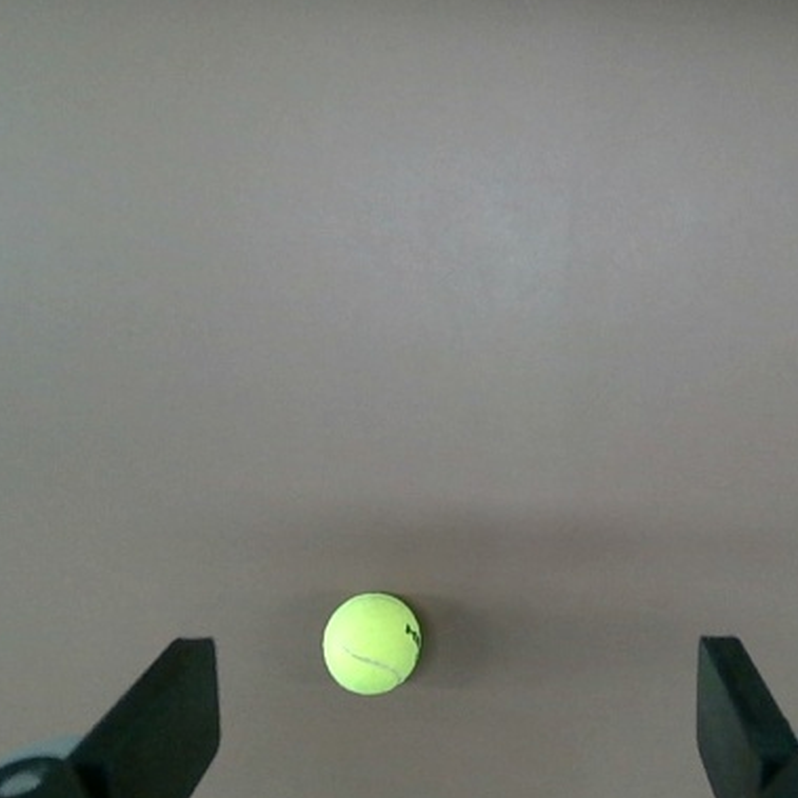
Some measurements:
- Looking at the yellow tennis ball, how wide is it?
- Roughly 6.3 cm.
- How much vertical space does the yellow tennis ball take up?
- It's 6.2 cm tall.
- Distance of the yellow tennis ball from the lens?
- Around 52.4 cm.
